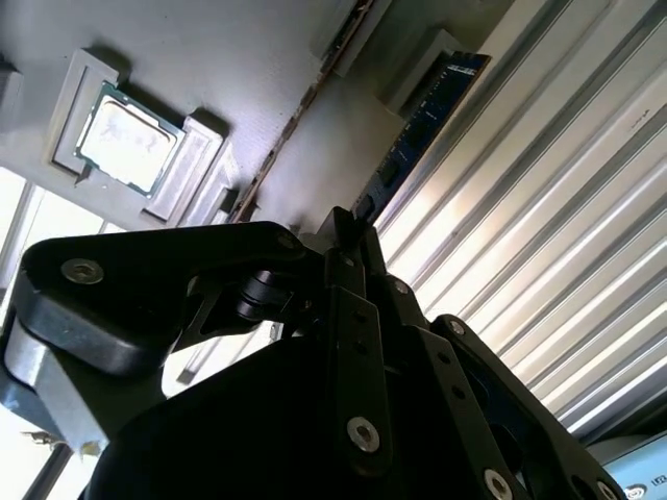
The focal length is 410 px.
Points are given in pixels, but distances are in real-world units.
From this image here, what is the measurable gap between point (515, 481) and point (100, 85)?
19.3 cm

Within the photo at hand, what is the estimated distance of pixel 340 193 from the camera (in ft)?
0.669

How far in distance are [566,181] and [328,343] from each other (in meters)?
0.187

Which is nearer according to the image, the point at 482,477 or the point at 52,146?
the point at 482,477

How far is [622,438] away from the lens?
0.289 meters

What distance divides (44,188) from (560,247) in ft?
0.889

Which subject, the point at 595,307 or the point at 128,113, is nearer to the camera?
the point at 128,113

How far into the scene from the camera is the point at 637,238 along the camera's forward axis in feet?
0.749

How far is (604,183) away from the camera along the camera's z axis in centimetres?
21.3

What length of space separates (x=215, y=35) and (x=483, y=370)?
0.161 meters

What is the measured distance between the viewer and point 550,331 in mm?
258

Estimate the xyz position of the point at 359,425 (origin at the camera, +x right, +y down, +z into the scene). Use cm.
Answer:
(0.4, 2.7, 6.3)

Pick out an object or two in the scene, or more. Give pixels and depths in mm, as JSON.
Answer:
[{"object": "ram", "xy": [422, 129], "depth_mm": 132}, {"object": "grey holder", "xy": [199, 156], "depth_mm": 183}]

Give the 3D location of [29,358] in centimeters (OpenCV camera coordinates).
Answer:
(-5.2, 1.9, 7.0)

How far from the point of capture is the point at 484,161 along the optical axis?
0.674 feet

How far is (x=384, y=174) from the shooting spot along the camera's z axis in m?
0.142

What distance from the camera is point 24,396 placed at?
76mm

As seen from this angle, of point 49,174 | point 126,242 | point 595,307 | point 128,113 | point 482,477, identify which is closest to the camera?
point 482,477
